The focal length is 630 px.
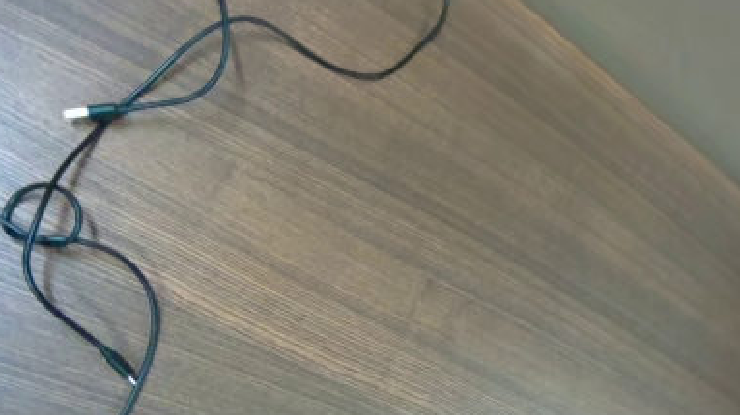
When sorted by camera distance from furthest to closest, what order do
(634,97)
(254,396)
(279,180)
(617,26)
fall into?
(634,97)
(617,26)
(279,180)
(254,396)

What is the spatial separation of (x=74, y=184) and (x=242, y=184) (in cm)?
9.9

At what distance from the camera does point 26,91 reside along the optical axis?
0.41 metres

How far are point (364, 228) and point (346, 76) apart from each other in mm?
119

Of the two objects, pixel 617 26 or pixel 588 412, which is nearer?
pixel 588 412

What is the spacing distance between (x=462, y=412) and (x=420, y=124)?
0.757ft

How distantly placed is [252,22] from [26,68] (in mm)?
146

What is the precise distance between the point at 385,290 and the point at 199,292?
0.428 ft

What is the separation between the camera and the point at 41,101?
41.0cm

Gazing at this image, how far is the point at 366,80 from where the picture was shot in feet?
1.64

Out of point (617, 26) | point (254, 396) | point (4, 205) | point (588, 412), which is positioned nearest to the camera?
point (4, 205)

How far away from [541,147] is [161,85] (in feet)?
1.03

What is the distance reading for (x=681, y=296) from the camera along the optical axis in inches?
23.13

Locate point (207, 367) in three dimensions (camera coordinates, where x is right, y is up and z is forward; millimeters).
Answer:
(-102, -103, 409)

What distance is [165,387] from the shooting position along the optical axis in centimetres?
39.7

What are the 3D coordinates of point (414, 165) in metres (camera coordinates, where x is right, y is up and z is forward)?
(0.037, 0.033, 0.501)

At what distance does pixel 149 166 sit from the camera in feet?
1.39

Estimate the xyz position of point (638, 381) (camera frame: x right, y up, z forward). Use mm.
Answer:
(249, -161, 544)

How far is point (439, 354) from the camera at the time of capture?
47.3cm

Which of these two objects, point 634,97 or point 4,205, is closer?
point 4,205

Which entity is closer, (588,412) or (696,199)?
(588,412)

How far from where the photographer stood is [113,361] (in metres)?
0.39

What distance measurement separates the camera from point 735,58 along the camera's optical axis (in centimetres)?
53.5
